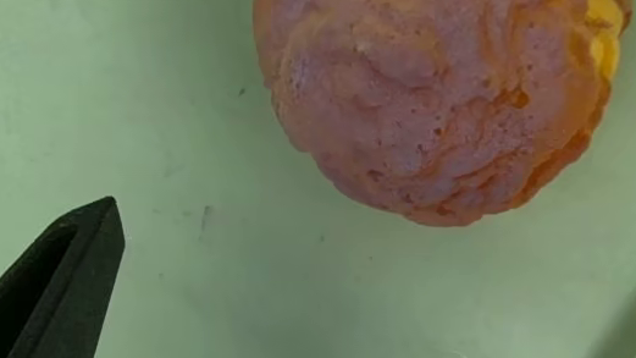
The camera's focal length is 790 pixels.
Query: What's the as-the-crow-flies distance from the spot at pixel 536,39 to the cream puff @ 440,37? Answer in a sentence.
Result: The straight-line distance between the spot at pixel 536,39 and the cream puff @ 440,37 is 0.7 inches.
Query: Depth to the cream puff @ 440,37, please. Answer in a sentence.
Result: The distance between the lens and the cream puff @ 440,37 is 5.1 inches.
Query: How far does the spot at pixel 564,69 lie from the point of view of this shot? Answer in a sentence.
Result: Relative to the camera, the spot at pixel 564,69 sits at a depth of 5.3 inches.
